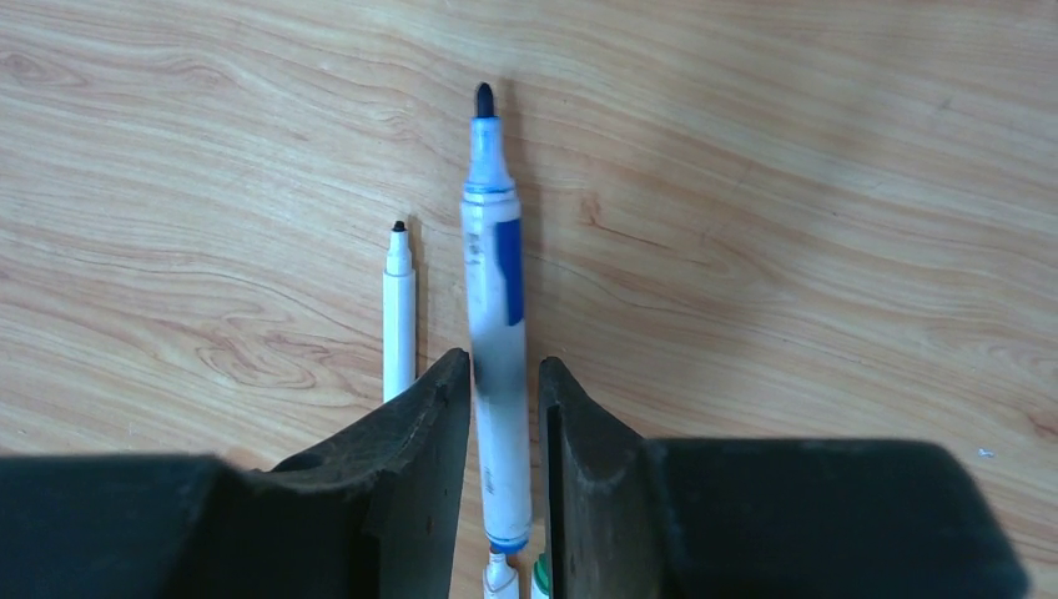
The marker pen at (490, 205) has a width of 14 mm.
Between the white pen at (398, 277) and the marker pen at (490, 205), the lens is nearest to the marker pen.
